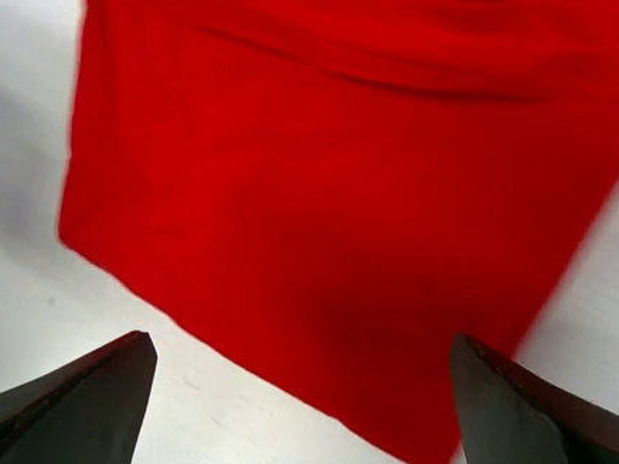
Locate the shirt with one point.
353,176
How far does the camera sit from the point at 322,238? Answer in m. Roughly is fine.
Close to 0.23m.
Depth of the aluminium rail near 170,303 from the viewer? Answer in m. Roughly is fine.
No aluminium rail in view, so I can't say.
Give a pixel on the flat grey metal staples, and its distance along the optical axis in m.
I can't see the flat grey metal staples here.
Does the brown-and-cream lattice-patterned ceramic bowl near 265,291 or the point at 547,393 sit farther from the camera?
I can't spot any brown-and-cream lattice-patterned ceramic bowl.
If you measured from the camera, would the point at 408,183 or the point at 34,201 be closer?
Looks like the point at 408,183.
